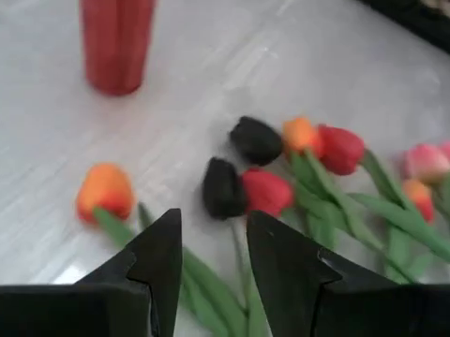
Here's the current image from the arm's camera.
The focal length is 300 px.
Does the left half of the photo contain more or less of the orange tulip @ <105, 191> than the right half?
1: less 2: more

2

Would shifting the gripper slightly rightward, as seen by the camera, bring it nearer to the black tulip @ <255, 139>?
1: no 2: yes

2

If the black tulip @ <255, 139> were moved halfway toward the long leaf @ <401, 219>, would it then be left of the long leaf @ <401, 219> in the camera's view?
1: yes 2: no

1

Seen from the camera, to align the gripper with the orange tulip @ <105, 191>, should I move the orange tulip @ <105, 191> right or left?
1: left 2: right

2

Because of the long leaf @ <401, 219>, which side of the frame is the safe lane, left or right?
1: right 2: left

2

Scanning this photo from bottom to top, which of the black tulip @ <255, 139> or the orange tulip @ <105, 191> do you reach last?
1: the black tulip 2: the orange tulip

1

